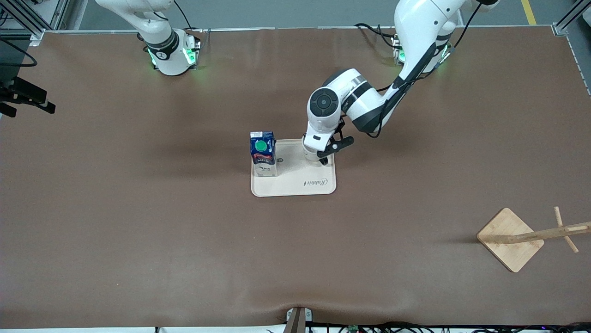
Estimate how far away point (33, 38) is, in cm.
137.5
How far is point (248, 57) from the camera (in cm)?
130.6
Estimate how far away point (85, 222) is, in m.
1.075
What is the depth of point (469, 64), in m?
1.280
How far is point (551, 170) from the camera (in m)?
1.109
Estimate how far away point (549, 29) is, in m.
1.347
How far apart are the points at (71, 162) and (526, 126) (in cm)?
174.6
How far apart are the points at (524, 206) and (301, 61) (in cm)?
99.3
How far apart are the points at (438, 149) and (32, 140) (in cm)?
156.9
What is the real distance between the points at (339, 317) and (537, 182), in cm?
85.0
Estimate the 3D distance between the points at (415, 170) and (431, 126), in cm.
20.5
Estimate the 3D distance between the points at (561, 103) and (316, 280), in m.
1.190
